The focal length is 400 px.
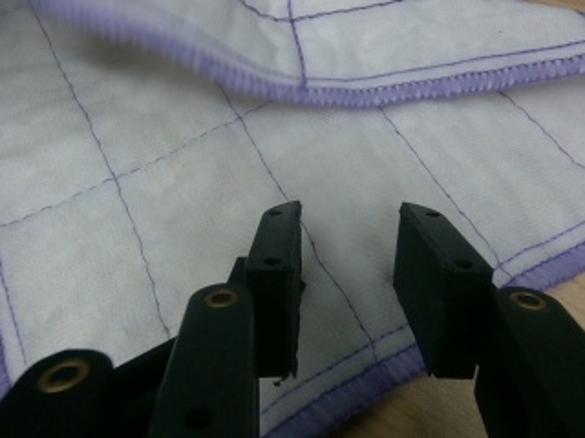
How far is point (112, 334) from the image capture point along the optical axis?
0.105m

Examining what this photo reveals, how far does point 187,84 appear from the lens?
0.484ft

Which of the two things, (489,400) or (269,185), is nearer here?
(489,400)

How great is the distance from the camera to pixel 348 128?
13.7cm

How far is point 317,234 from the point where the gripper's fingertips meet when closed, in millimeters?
9

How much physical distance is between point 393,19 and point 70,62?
12.7 centimetres

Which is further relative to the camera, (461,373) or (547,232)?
(547,232)

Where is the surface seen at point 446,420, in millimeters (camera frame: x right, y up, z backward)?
(38, -49, -94)

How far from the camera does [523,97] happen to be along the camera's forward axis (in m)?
0.143

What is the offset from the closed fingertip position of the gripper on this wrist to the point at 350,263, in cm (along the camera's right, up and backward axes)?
(0.3, -0.6, -0.2)

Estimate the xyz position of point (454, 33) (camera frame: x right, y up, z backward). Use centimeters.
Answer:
(6.3, 7.3, -15.1)

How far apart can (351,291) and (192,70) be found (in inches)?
4.03

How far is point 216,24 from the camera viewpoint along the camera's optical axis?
0.154 metres

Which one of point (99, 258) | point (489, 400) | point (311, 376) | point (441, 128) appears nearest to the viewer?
point (489, 400)

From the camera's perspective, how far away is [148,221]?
0.121 meters

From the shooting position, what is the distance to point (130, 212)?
0.122 meters

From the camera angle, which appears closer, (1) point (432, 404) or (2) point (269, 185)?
(1) point (432, 404)

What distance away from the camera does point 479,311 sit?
68mm

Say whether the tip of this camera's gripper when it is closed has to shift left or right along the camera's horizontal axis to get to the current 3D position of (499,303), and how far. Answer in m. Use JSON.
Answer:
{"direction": "right", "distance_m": 0.020}

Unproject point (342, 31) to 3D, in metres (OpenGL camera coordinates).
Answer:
(0.020, 0.075, -0.157)

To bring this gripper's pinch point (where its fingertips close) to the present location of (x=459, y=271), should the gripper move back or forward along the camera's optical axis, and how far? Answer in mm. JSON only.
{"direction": "back", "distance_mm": 45}

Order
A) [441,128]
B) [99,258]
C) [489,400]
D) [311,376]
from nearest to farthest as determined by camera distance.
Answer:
[489,400] < [311,376] < [99,258] < [441,128]

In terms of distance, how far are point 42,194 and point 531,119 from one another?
165mm

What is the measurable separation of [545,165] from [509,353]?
0.316 ft

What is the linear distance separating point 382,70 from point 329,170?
0.049 m

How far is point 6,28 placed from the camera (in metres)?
0.164
